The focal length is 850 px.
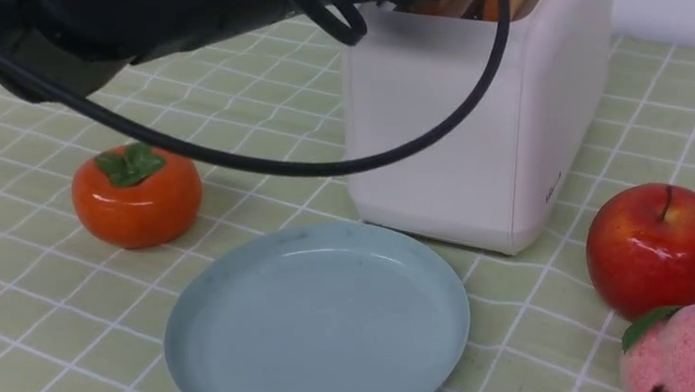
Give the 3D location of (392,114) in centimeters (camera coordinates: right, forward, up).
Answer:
(2.7, 51.5, 4.9)

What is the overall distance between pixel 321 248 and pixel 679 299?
0.234 m

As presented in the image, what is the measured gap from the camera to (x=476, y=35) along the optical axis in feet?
1.561

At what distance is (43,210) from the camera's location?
26.51 inches

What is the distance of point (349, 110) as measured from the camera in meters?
0.529

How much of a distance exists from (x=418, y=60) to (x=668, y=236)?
170 mm

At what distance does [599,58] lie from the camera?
61.6 centimetres

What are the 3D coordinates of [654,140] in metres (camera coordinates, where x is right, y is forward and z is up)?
(0.237, 0.659, 0.043)

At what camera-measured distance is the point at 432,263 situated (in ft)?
1.790

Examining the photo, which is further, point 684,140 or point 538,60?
point 684,140

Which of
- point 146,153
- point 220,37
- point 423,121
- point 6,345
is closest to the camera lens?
point 220,37

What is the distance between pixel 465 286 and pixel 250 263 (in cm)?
14.6

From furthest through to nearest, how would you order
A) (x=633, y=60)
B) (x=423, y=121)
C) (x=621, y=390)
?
(x=633, y=60)
(x=423, y=121)
(x=621, y=390)

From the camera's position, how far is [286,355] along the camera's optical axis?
1.678 feet

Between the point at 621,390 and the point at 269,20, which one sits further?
the point at 621,390

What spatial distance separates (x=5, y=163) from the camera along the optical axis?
738 millimetres

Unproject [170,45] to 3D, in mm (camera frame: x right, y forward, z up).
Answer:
(-77, 379, 66)

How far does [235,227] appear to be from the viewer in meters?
0.626

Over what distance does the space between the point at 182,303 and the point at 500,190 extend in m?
0.212

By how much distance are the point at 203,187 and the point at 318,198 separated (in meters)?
0.097

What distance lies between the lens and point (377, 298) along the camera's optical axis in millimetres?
542

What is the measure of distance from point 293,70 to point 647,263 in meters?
0.441
